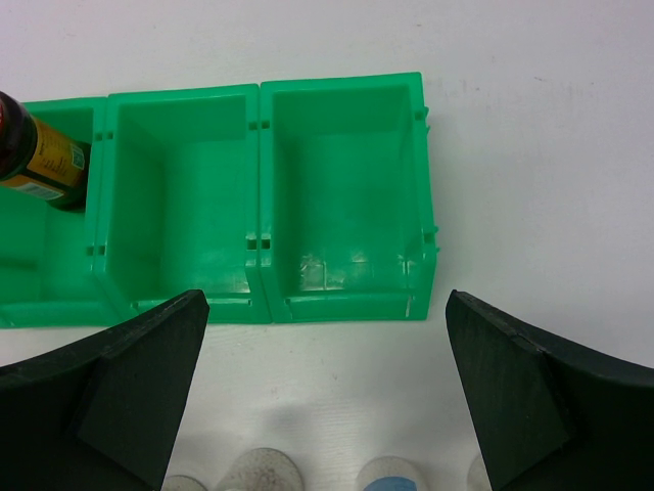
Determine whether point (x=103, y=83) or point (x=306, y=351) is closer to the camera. point (x=306, y=351)
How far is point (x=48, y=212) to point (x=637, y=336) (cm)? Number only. 52.9
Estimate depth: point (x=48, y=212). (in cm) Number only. 38.0
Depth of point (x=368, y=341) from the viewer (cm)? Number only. 33.9
